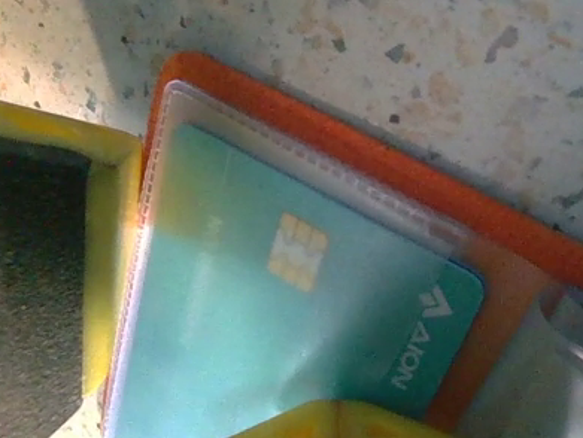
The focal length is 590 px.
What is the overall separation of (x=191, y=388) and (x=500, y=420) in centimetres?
5.6

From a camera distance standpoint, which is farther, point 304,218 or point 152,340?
point 152,340

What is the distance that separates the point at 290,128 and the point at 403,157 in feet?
0.06

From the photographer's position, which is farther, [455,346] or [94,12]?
[94,12]

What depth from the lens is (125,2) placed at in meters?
0.10

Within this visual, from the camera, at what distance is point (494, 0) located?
0.222 ft

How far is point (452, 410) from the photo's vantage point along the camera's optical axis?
0.08 metres

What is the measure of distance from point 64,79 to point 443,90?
77 mm

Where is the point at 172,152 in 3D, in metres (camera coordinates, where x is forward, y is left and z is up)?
(0.097, 0.019, 0.011)

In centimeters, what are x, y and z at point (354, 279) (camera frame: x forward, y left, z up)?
(8.4, -0.9, -0.9)

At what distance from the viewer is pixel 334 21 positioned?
0.08 metres

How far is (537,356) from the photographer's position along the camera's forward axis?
7.2 centimetres

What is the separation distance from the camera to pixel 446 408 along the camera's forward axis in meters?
0.08

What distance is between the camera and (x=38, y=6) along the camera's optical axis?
114 millimetres

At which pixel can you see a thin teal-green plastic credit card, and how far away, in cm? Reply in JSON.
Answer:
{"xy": [255, 328], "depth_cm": 9.6}

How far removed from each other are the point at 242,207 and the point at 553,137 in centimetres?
4.6

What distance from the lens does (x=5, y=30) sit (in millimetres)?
122
